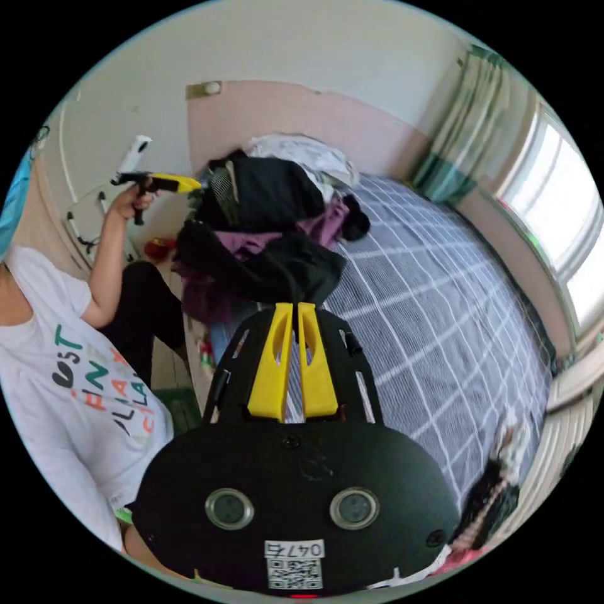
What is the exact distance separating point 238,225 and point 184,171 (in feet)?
2.90

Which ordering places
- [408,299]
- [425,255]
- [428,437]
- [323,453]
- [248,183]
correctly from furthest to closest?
[425,255]
[408,299]
[248,183]
[428,437]
[323,453]

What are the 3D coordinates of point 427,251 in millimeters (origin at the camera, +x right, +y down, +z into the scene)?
(637, -274, 744)

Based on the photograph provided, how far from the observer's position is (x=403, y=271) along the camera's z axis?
2.054 feet

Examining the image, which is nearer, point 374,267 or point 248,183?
point 248,183

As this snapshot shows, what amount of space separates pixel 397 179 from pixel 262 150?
4.711 feet

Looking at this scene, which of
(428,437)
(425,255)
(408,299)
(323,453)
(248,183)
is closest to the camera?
(323,453)

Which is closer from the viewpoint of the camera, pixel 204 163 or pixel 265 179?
pixel 265 179

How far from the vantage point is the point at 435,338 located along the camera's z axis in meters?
0.50

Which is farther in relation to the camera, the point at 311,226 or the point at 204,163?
the point at 204,163

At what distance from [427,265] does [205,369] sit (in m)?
0.93

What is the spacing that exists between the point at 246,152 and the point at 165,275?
0.99 m

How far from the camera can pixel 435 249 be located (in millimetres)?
774

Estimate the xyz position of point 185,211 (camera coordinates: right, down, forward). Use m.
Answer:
(-0.884, -0.704, 1.051)

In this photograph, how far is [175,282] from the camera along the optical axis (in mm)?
1043

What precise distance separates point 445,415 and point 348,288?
1.695 ft

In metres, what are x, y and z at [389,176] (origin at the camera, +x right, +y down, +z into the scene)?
(0.866, -1.282, 1.362)

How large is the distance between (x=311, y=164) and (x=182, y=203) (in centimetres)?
95.6

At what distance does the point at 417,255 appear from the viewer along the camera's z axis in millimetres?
703

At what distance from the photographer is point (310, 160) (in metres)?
0.73

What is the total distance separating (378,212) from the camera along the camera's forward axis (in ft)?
2.78

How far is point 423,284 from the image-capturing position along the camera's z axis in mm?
614

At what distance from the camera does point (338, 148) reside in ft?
3.33
